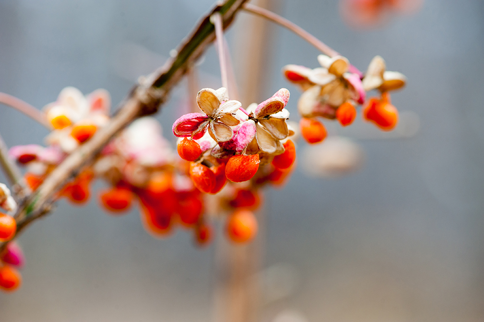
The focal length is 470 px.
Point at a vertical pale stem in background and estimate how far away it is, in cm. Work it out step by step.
Pixel: (220, 49)
Opposite edges: (216, 12), (229, 96)
Apparent size = √((229 - 216)² + (96 - 12)²) = 85 px
Real size ≈ 1.5 cm
Distance = focal length · real size / apparent size = 470 · 1.5 / 85 = 8.3 cm
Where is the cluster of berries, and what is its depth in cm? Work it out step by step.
Pixel: (236, 153)
Opposite edges: (223, 87), (242, 241)
Apparent size = √((242 - 223)² + (241 - 87)²) = 155 px
Real size ≈ 2.6 cm
Distance = focal length · real size / apparent size = 470 · 2.6 / 155 = 7.9 cm
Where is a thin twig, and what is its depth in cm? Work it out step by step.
Pixel: (292, 28)
Opposite edges: (245, 3), (338, 53)
Apparent size = √((338 - 245)² + (53 - 3)²) = 106 px
Real size ≈ 2.1 cm
Distance = focal length · real size / apparent size = 470 · 2.1 / 106 = 9.3 cm
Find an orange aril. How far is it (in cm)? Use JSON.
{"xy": [381, 113], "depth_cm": 9.6}
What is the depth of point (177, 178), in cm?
12.0
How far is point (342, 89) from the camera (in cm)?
9.2
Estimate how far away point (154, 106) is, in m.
0.101
